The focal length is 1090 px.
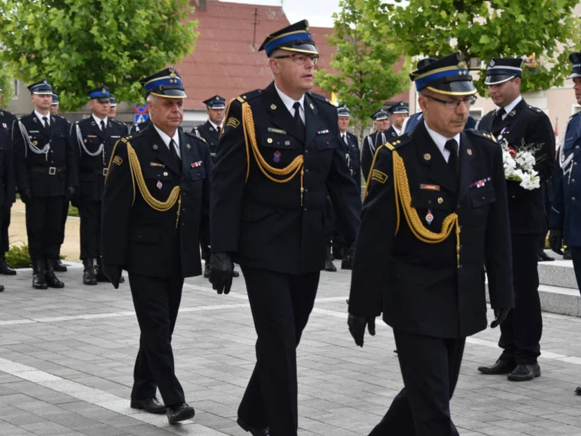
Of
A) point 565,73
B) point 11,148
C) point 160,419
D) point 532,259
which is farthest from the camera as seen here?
point 565,73

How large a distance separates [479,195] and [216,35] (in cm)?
5253

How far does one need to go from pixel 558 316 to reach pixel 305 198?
6074 millimetres

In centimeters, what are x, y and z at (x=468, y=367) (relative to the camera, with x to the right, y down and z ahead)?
(138, 116, 845)

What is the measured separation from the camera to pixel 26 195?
524 inches

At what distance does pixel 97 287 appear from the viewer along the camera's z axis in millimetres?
13326

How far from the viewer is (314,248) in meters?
5.78

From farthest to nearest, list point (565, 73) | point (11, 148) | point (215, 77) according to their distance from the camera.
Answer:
point (215, 77), point (565, 73), point (11, 148)

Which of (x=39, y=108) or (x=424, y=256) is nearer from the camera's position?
(x=424, y=256)

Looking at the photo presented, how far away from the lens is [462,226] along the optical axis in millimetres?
4907

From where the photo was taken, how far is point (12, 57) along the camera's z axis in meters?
27.9

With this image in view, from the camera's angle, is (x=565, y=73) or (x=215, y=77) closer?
(x=565, y=73)

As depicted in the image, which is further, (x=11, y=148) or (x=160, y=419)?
(x=11, y=148)

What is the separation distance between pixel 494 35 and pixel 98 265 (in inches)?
406

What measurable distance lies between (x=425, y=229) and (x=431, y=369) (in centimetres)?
61

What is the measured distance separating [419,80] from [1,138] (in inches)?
357

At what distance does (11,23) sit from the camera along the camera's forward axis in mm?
27469

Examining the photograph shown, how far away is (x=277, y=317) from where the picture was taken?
563 centimetres

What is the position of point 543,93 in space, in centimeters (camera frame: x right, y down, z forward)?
(929, -457, 4011)

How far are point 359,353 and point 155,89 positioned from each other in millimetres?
3140

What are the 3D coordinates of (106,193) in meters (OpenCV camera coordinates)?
(-1.17, -0.15, 6.93)

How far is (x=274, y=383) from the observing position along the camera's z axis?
561 cm

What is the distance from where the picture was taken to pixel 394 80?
4319cm
